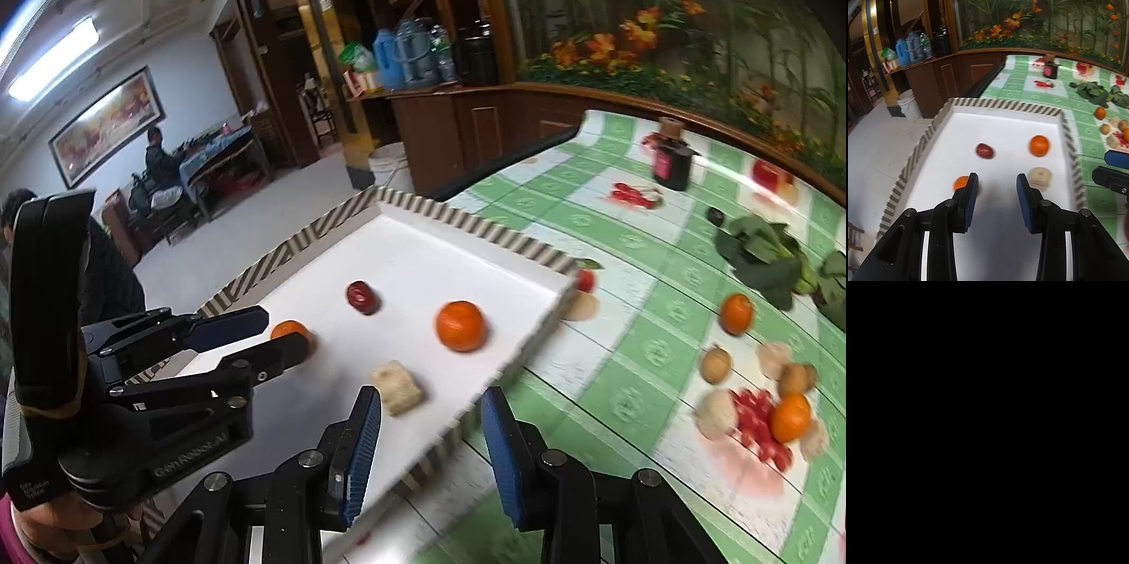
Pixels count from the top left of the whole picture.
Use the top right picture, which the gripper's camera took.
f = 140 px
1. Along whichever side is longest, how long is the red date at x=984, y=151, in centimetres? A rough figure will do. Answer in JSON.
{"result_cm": 3}
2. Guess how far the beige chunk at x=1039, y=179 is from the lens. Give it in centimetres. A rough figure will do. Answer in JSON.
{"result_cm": 16}
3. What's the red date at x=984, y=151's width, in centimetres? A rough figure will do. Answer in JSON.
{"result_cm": 2}
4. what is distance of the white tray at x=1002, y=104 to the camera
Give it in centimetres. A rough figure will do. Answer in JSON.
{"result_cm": 25}
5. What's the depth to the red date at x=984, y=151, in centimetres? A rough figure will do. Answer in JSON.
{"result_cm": 20}
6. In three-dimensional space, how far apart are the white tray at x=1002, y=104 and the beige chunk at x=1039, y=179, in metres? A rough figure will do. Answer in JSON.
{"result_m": 0.16}
